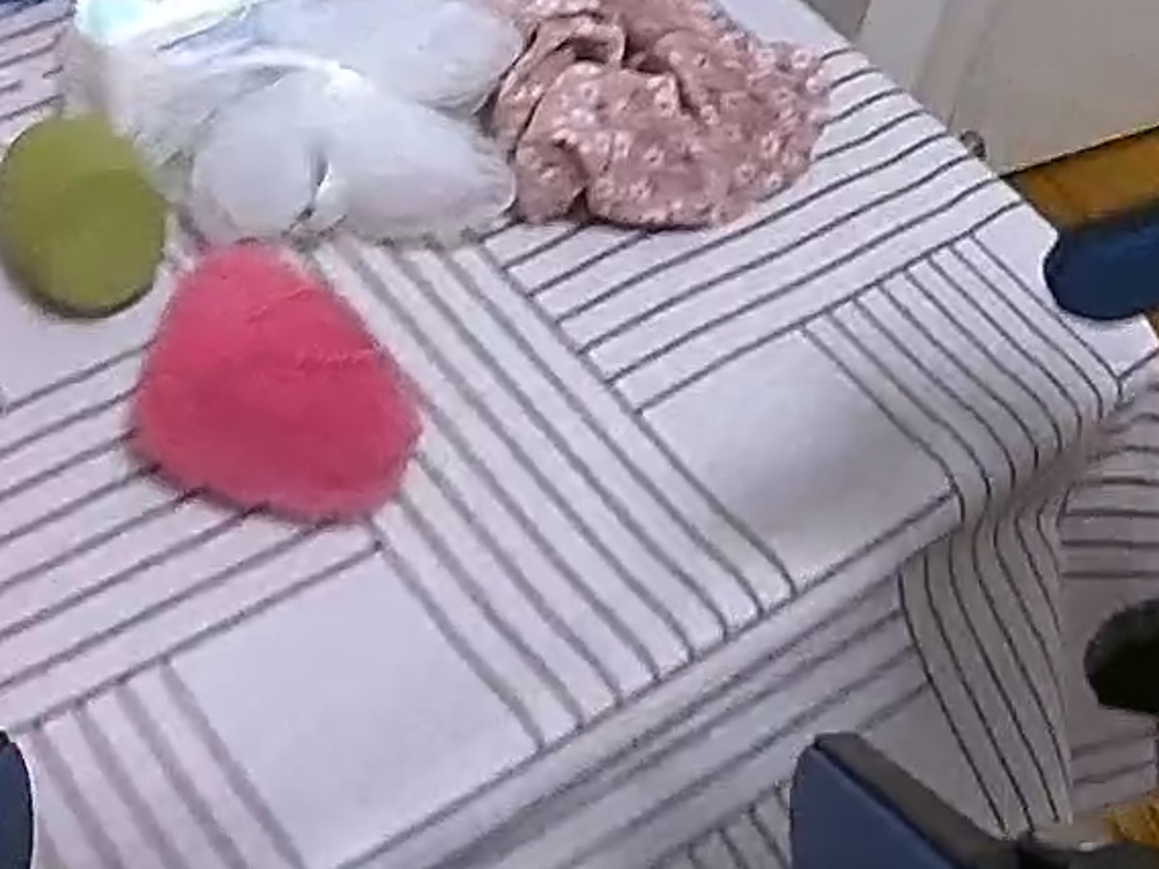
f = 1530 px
Suppose the pink pom-pom and the green ball swapped spots. In the image, which side of the green ball would the pink pom-pom then be on: left or right?
Answer:
left
If a tool must reach the pink pom-pom from the side not facing the green ball, is that left or right, from the camera's view?
Answer:
right
If the photo is rotated 90 degrees clockwise, which ends up farther right: the pink pom-pom or the green ball?
Answer:
the green ball
